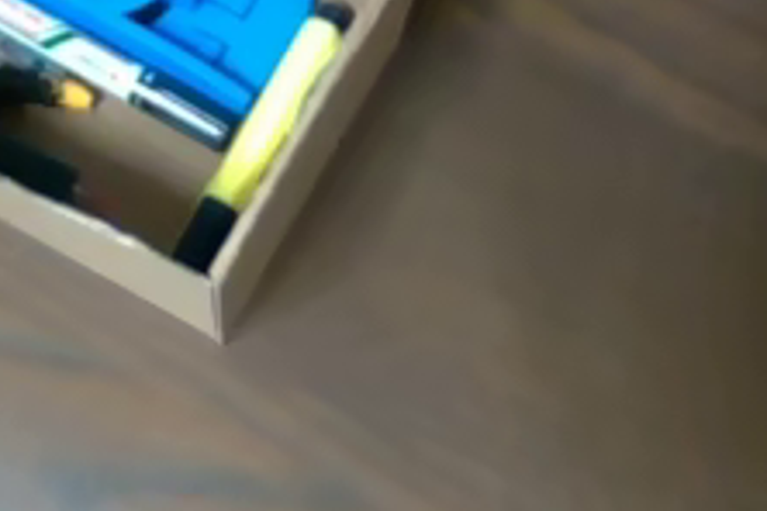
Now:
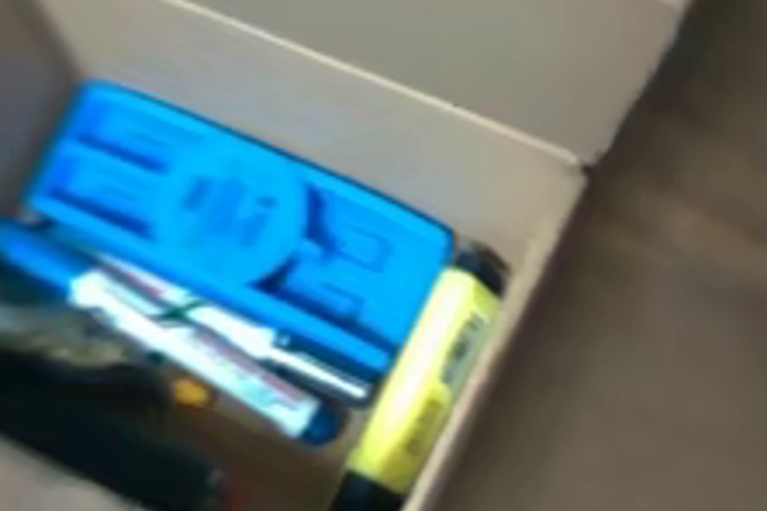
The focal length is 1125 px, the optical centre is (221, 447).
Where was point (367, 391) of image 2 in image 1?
[226, 132]
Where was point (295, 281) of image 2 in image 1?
[168, 20]
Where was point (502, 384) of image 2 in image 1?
[352, 134]
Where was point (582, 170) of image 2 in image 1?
out of view
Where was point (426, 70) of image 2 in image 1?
out of view
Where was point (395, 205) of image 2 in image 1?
out of view
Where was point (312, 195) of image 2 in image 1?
out of view
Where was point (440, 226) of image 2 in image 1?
out of view
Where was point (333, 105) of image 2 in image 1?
out of view
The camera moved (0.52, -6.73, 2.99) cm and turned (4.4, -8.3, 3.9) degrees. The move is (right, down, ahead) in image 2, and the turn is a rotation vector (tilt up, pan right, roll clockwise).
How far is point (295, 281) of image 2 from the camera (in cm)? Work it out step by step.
Match in image 1: (168, 20)
Lens distortion: small
Without the rotation = (168, 20) rotated by (-4.4, 8.3, -3.9) degrees = (305, 115)
Parallax in y = 115 − 281 = -166 px
Pixels from centre = 115 − 447 = -332 px
Depth = (focal length × move down − pixels from centre × move ahead) / parallax = (1125 × (-6.73) − (-332) × 2.99) / (-166) = (-7571.25 − (-992.68)) / (-166) = -6578.57 / (-166) = 39.6 cm
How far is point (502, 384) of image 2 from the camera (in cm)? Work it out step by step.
Match in image 1: (352, 134)
Lens distortion: small
Without the rotation = (352, 134) rotated by (-4.4, 8.3, -3.9) degrees = (498, 205)
Parallax in y = 205 − 384 = -179 px
Pixels from centre = 205 − 447 = -242 px
Depth = (focal length × move down − pixels from centre × move ahead) / parallax = (1125 × (-6.73) − (-242) × 2.99) / (-179) = (-7571.25 − (-723.58)) / (-179) = -6847.67 / (-179) = 38.3 cm
